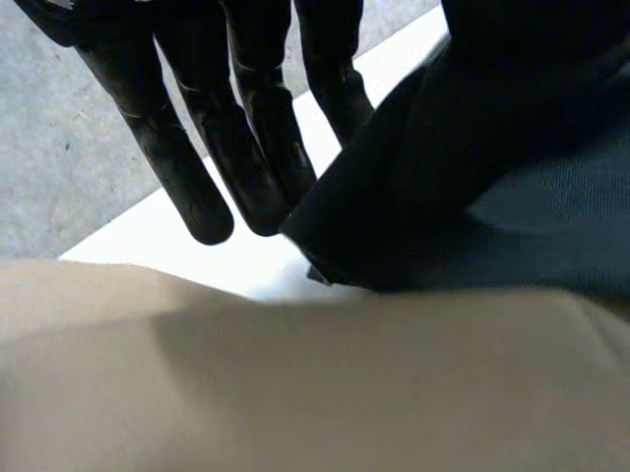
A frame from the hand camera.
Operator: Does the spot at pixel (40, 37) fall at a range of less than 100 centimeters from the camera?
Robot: Yes.
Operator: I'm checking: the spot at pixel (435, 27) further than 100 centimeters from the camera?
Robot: No.
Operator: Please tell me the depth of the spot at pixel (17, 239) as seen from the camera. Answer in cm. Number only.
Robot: 45.3
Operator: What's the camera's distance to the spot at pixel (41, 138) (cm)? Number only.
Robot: 43.9
